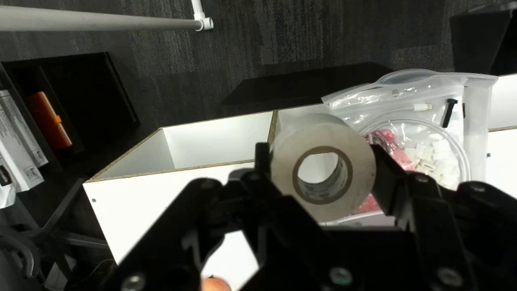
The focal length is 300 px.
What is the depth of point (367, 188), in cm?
15.3
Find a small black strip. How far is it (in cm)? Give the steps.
Location: (449, 113)
Opposite edges: (441, 126), (453, 98)
Apparent span = sqrt((453 - 441)^2 + (126 - 98)^2) = 30 px
Physical span ≈ 3.2 cm
Depth = focal length * physical span / apparent span = 300 * 3.2 / 30 = 32.0 cm
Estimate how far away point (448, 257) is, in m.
0.07
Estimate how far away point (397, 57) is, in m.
1.09
